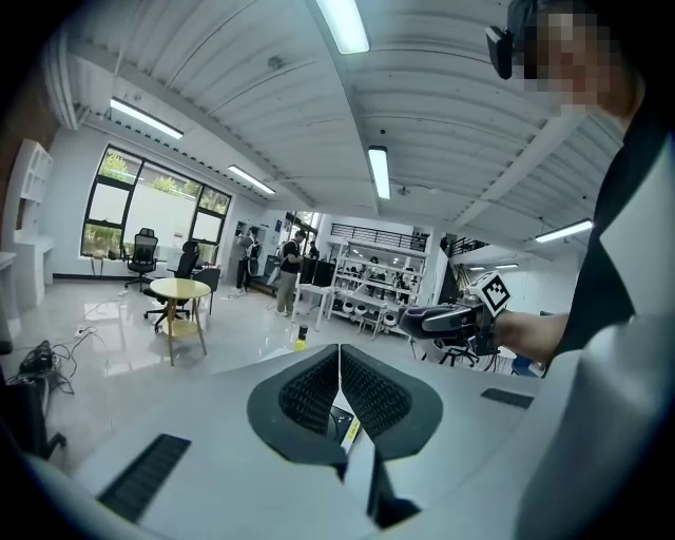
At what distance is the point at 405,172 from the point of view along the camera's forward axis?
2.367 m

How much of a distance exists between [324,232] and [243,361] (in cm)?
464.5

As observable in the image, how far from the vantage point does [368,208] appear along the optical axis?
425.2 centimetres

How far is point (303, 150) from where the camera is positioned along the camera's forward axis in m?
2.300

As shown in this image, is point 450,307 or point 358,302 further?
point 358,302

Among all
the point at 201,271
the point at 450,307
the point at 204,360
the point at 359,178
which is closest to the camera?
the point at 450,307

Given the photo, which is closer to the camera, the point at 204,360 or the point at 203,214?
the point at 204,360

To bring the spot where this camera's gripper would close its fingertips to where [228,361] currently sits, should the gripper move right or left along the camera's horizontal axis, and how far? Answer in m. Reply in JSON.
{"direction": "left", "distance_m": 1.262}

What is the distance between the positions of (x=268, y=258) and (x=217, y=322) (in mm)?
3313

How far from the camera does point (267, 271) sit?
5150 millimetres

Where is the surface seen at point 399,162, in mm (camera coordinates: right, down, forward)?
(941, -1645, 2172)

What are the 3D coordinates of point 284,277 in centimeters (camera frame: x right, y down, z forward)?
(-109.7, 21.9, 306.4)

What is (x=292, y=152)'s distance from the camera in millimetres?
2377

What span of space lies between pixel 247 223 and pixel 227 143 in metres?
2.767

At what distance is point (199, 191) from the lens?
10.724ft

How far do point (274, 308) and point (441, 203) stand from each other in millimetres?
4385

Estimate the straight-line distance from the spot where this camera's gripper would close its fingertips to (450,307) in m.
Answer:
0.264

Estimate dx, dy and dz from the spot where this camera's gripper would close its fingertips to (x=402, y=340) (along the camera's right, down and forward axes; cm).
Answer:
(141.6, 161.1, 318.4)

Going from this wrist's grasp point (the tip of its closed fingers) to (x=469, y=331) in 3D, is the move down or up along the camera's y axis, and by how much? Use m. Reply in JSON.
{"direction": "down", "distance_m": 0.070}

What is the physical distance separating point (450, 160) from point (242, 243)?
5031 millimetres

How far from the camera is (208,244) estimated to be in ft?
12.928

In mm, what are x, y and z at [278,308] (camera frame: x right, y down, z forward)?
(-1284, 885, 3206)

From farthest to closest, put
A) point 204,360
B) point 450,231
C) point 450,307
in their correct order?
point 450,231 > point 204,360 > point 450,307

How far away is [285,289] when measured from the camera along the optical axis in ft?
10.211

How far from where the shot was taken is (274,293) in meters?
4.202

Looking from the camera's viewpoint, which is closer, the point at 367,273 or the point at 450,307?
the point at 450,307

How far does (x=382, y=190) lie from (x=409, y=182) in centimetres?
67.8
